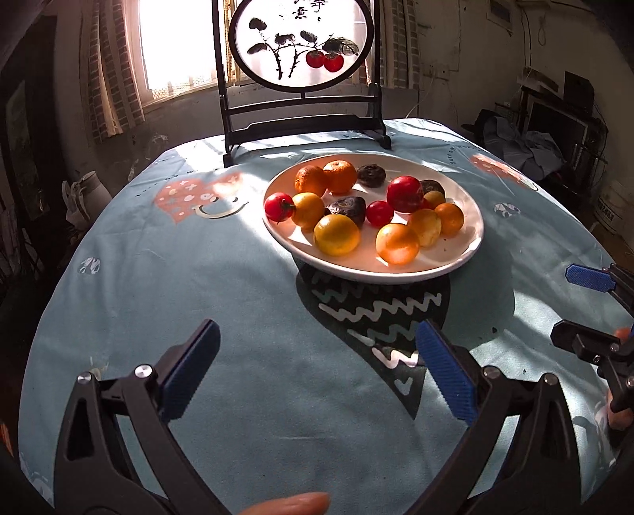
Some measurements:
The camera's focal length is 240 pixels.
If the red tomato seen at x=278, y=206 were moved halfway toward the big orange seen at x=397, y=240, would it then be right of the big orange seen at x=397, y=240 in the camera's view? no
If a pointer landed on the big orange seen at x=397, y=240 when it was meant for the red tomato seen at x=278, y=206, which direction would correct it, right or left? left
